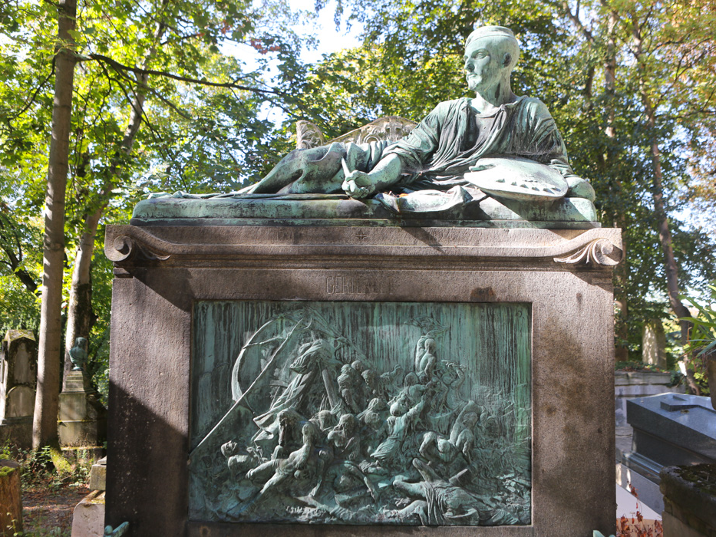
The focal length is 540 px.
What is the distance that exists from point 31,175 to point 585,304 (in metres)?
13.7

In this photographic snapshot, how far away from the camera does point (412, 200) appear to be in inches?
142

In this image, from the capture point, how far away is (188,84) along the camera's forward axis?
12384mm

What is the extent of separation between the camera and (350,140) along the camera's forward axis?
5.91m

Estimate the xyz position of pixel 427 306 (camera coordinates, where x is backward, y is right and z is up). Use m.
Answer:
(-3.54, 0.45, -0.25)

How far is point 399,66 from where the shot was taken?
15.2 meters

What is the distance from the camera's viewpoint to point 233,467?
3.42 metres

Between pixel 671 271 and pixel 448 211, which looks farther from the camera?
pixel 671 271

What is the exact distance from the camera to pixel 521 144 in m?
4.10

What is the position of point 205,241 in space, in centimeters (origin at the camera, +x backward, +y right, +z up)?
(-356, -100, 18)

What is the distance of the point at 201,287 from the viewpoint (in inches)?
139

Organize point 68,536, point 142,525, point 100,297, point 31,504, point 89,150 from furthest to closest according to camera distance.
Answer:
point 100,297, point 89,150, point 31,504, point 68,536, point 142,525

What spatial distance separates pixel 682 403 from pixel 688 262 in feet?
34.1

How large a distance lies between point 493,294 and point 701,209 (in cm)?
1598

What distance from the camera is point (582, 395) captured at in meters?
3.46

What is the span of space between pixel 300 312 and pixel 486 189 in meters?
1.48

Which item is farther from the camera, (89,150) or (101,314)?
(101,314)

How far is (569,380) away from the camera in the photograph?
3472 millimetres

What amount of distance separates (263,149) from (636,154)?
9981mm

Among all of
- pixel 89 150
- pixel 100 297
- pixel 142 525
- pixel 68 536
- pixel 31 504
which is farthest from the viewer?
pixel 100 297

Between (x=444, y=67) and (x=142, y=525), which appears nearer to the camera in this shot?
(x=142, y=525)

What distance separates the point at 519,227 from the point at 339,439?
1.80 m

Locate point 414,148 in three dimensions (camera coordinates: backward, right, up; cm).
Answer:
(-414, 43, 91)
